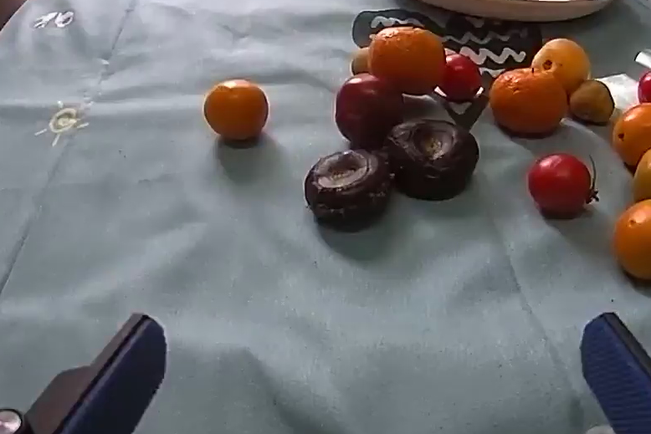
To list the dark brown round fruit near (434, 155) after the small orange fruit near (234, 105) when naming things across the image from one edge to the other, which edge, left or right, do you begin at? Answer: left
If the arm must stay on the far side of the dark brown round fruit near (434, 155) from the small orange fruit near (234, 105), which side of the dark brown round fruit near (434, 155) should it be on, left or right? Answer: right
